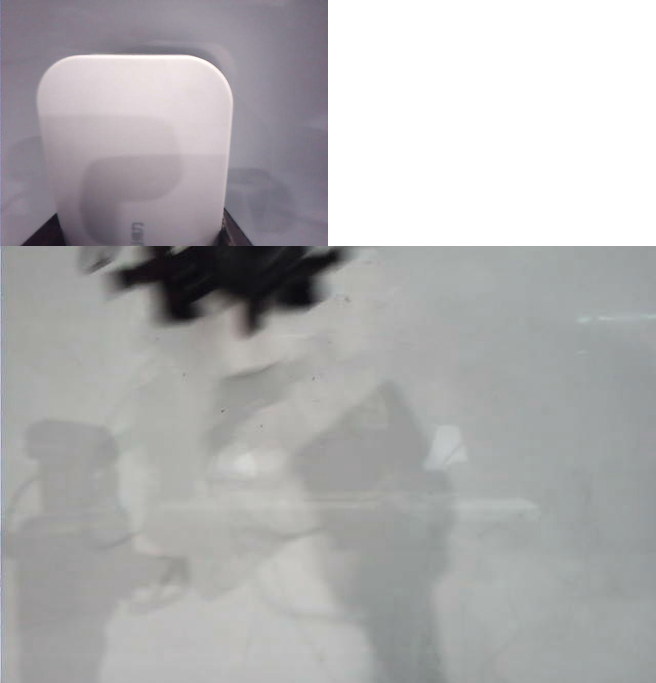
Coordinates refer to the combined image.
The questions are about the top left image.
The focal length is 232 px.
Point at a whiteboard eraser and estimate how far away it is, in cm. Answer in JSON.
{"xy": [135, 154], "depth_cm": 7.7}
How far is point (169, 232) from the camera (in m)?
0.086
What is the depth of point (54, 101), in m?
0.072
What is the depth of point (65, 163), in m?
0.078
